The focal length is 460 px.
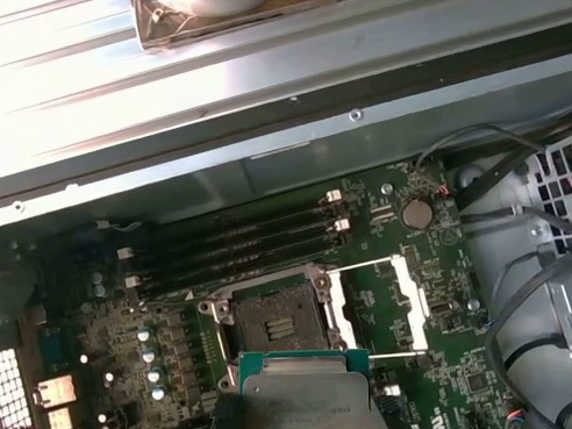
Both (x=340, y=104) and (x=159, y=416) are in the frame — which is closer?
(x=340, y=104)

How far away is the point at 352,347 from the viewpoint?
0.998 feet

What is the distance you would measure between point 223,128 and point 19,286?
17.2cm

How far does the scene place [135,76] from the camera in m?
0.367

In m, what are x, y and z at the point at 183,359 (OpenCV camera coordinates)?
(-0.070, 0.100, 0.310)

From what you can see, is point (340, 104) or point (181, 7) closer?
point (340, 104)

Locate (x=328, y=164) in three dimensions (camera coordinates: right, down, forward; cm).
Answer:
(2.6, -3.1, 29.0)

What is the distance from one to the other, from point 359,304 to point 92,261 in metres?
0.192

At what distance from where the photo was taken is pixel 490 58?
18.6cm

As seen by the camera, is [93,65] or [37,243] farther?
[93,65]

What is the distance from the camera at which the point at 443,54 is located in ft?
1.181

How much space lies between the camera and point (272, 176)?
277 millimetres

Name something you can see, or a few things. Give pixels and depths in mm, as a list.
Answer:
- cpu cover [380,302]: 321 mm

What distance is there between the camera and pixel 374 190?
0.331 m

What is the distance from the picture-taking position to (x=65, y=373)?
29.3 cm

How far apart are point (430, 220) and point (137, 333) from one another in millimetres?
217

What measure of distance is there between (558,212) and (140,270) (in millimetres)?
291

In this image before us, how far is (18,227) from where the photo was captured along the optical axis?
23.9 centimetres
